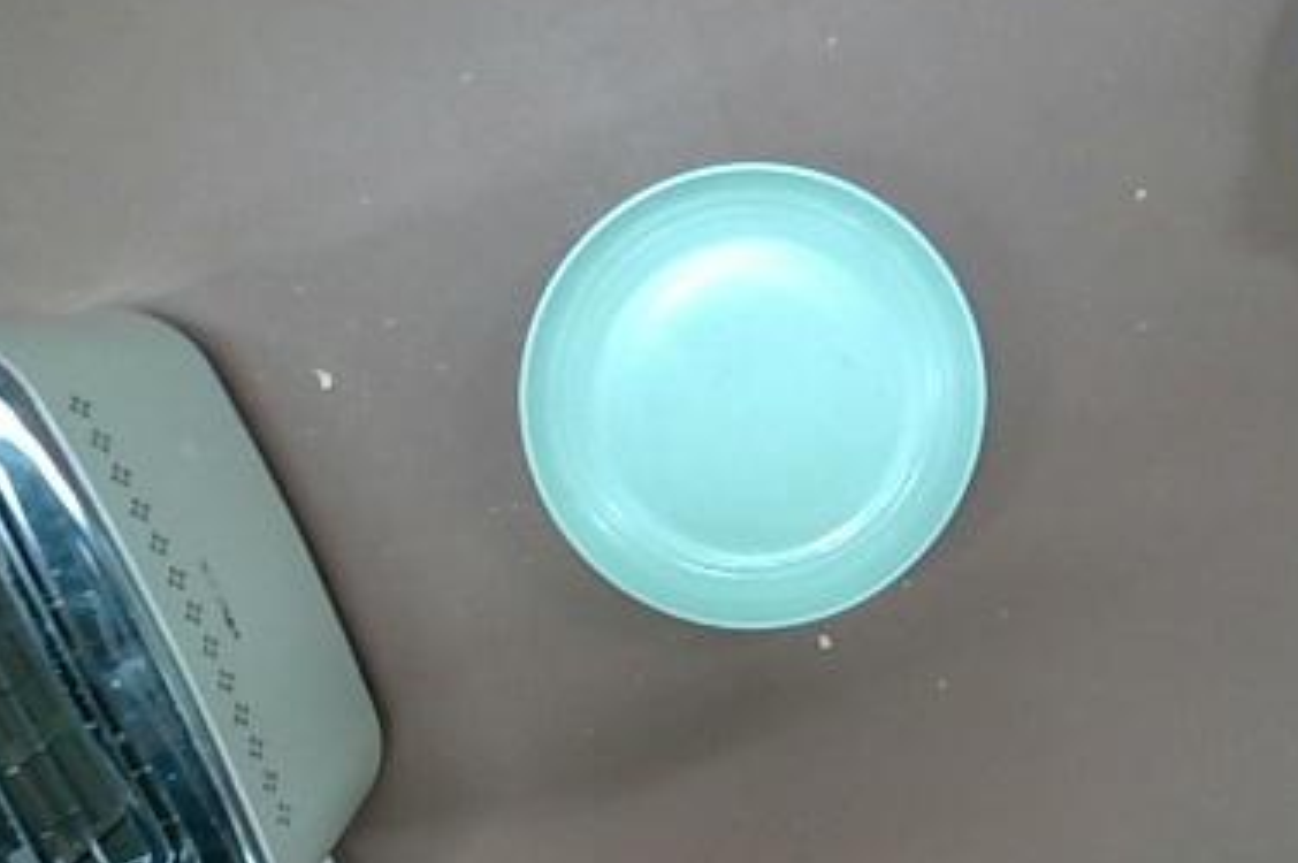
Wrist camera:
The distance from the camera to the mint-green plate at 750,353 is 58.5 cm.
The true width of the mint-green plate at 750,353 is 19.9 cm.
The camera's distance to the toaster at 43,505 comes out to 42.2 cm.
